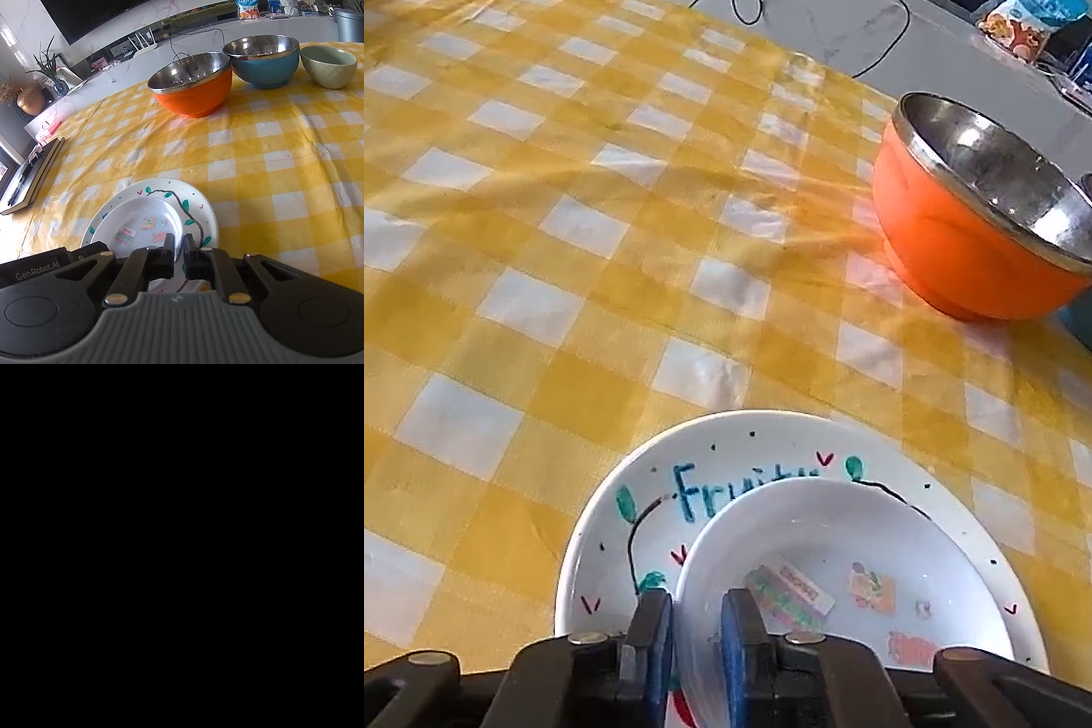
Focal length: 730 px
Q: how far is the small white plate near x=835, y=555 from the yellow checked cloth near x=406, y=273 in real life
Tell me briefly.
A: Around 6.2 inches, point to point.
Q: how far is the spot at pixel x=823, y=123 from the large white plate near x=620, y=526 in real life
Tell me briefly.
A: Around 13.0 inches, point to point.
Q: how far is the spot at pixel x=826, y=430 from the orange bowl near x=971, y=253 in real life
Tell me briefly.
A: Around 4.6 inches, point to point.
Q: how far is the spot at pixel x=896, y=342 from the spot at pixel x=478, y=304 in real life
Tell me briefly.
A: Around 6.5 inches, point to point.
